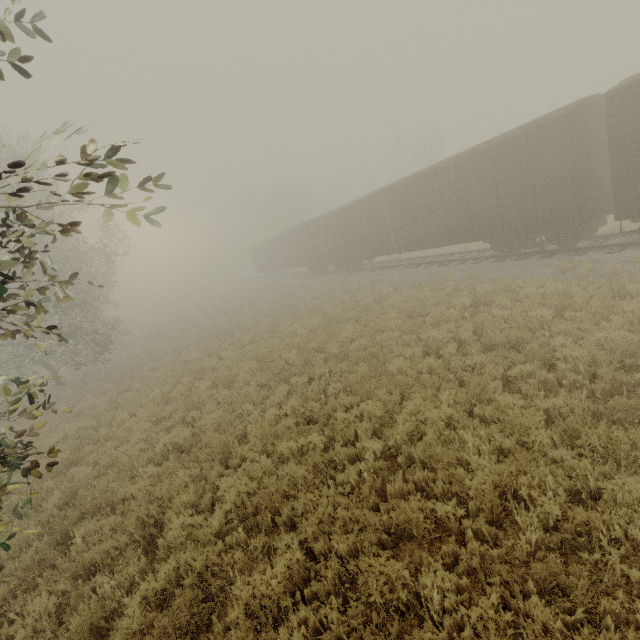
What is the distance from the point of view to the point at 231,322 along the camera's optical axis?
76.9 ft

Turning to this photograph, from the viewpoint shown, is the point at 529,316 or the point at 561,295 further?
the point at 529,316

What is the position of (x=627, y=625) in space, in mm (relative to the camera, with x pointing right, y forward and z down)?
(2962, 3082, 2942)

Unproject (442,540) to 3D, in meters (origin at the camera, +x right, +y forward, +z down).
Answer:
(1.69, 4.40, 3.03)

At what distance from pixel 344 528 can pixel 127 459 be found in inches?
243

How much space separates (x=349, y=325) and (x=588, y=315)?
7.57 metres

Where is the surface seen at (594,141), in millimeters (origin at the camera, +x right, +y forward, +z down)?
(9315, 10859, -6057)

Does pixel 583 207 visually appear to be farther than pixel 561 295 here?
Yes

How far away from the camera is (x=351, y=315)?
48.3ft

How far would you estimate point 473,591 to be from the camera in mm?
3740

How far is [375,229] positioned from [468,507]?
56.4ft

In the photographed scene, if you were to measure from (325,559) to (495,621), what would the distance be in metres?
2.17

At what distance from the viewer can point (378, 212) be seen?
18.9 meters

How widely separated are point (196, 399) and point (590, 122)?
53.3 ft

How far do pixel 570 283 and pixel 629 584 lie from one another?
30.9ft

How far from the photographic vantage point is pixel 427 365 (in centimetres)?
790

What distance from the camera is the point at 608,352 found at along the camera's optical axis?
20.4 feet

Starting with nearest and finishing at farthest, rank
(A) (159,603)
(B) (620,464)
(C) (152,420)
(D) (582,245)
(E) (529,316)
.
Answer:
(B) (620,464)
(A) (159,603)
(E) (529,316)
(C) (152,420)
(D) (582,245)

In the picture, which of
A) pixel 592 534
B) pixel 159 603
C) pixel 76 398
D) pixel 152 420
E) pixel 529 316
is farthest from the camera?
pixel 76 398

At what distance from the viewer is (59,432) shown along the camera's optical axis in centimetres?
1207

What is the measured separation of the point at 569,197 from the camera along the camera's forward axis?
10766 mm

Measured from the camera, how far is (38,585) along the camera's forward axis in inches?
225

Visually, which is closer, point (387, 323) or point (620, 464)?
point (620, 464)
